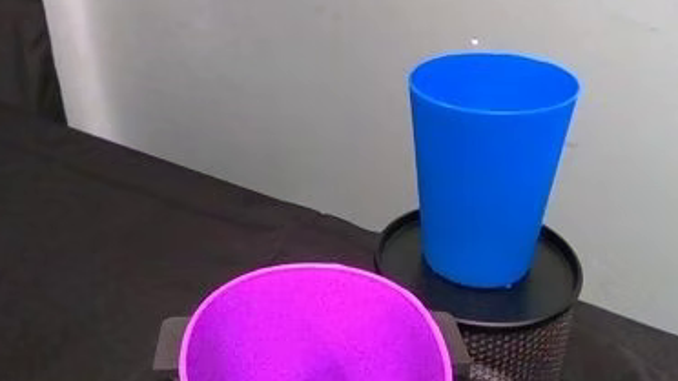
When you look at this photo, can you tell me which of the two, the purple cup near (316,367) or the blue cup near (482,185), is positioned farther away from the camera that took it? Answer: The blue cup
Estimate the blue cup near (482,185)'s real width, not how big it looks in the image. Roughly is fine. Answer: 5 centimeters
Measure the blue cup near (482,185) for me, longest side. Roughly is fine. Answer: 9 centimeters
